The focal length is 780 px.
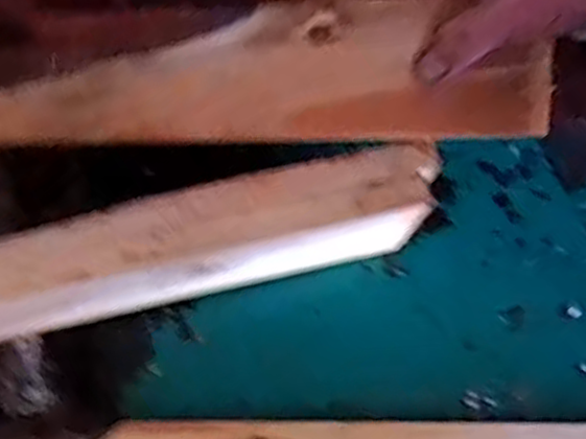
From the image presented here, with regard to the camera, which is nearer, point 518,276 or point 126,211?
point 126,211

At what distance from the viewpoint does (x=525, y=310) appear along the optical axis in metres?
0.493

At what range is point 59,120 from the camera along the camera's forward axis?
447 millimetres

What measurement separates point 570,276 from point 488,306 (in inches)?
2.18

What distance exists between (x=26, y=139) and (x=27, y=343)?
4.99 inches

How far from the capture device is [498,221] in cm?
51.4

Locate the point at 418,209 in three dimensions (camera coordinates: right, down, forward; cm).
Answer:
(6.7, -0.5, 43.5)

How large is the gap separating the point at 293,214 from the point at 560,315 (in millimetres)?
187

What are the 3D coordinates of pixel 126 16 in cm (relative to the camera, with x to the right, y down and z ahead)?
(-9.3, -11.3, 43.9)

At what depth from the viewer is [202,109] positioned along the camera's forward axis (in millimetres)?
439

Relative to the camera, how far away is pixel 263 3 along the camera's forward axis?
43.9 cm

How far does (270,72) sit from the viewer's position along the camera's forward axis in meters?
0.435

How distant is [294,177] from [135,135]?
0.311ft

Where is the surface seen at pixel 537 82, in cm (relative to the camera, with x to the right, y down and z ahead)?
(12.7, -7.1, 43.1)

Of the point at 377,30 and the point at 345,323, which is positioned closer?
the point at 377,30

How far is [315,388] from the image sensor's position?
1.552ft

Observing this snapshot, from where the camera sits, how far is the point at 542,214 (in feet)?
1.692

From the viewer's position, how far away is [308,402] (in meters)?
0.470

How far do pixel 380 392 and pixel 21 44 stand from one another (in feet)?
0.965

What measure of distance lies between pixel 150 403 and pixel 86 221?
123 millimetres

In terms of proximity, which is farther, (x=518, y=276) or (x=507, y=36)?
(x=518, y=276)
